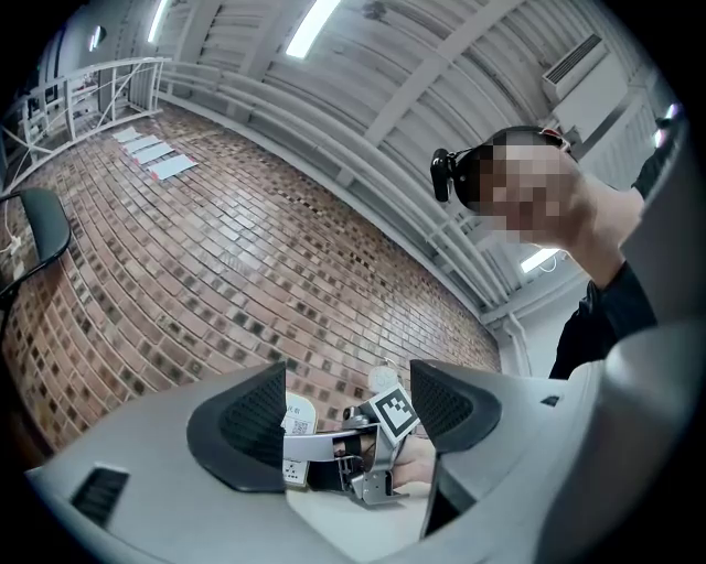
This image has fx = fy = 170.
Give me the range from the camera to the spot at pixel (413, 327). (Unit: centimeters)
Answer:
about 114.2 centimeters
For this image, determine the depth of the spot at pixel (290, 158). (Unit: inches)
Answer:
about 55.0 inches
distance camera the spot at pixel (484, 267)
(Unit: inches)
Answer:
about 67.1 inches
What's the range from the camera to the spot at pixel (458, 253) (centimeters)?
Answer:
about 168.0 centimeters
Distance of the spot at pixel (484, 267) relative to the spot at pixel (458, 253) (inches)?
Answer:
about 17.6 inches
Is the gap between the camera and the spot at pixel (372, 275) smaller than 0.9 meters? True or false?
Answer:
false
